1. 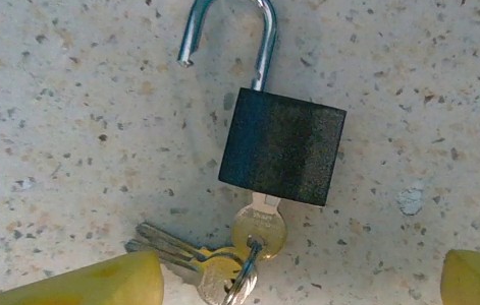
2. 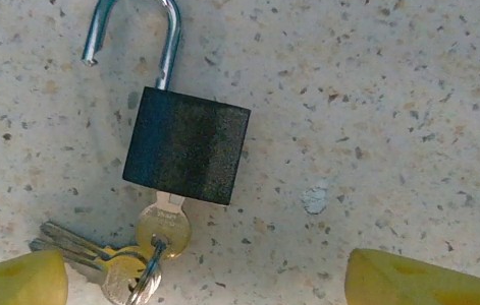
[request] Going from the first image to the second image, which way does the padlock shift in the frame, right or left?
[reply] Left.
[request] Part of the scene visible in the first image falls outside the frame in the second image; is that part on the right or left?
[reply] Left.
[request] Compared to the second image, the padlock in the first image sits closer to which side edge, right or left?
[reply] Right.
